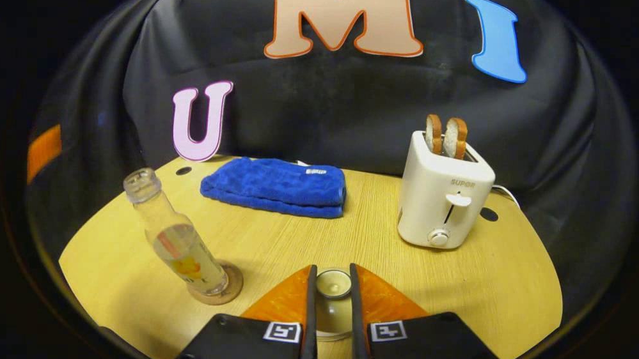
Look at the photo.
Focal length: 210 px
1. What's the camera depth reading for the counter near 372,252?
Around 310 millimeters
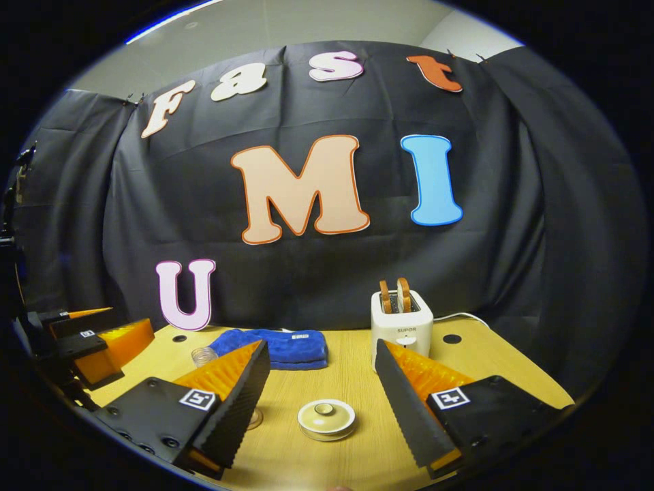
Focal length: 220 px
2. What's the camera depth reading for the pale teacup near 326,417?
Around 236 millimeters
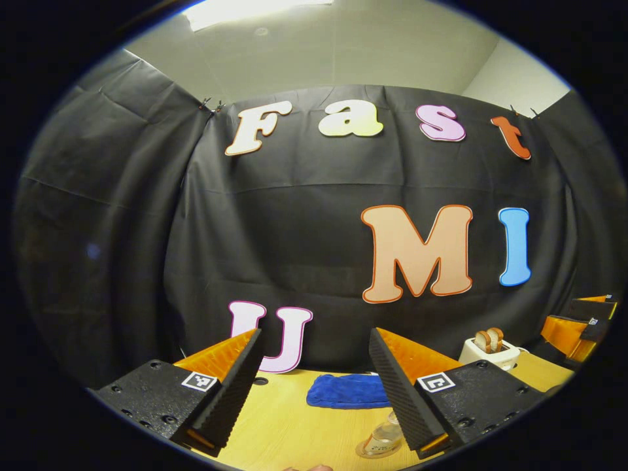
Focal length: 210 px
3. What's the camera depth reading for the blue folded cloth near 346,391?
Around 391 millimeters
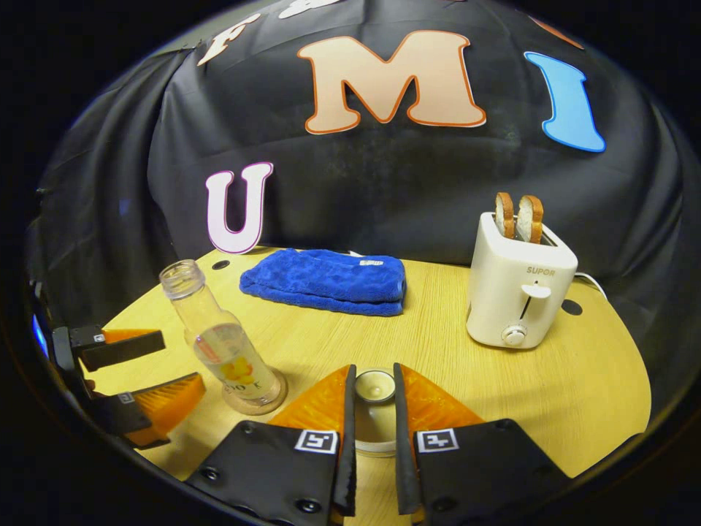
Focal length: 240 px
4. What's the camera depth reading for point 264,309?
Around 426 millimeters
